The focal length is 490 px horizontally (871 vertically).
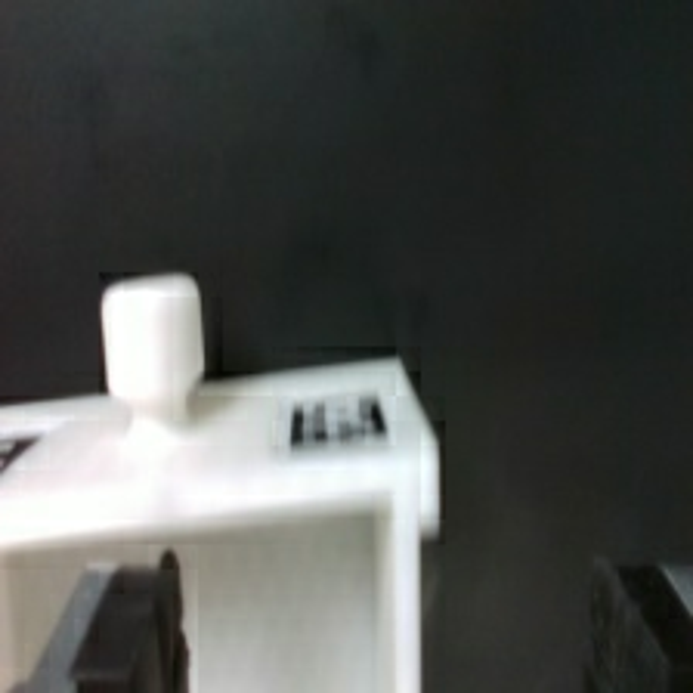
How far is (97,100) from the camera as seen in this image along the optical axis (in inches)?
4.79

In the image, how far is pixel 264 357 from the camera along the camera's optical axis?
13.2cm

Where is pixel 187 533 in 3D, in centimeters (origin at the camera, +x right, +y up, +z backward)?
(-4.6, -3.0, -13.6)

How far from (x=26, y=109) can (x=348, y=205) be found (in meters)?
0.08

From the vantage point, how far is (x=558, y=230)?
0.13 m

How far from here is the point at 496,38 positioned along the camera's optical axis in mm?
126

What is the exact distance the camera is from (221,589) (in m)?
0.14

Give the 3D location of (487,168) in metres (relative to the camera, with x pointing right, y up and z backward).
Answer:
(0.036, 0.026, -0.130)

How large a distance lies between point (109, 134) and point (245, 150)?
3.4cm

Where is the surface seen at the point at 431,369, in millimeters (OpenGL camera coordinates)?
(22, -4, -136)

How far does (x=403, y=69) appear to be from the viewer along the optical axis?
0.411 feet

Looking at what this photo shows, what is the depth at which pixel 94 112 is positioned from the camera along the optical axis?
4.80 inches

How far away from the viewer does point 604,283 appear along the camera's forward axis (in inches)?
5.34

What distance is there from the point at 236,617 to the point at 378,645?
0.04 metres

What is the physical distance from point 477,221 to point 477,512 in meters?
0.05

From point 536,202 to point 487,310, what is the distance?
0.02 meters

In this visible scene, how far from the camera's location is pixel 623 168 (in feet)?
0.43
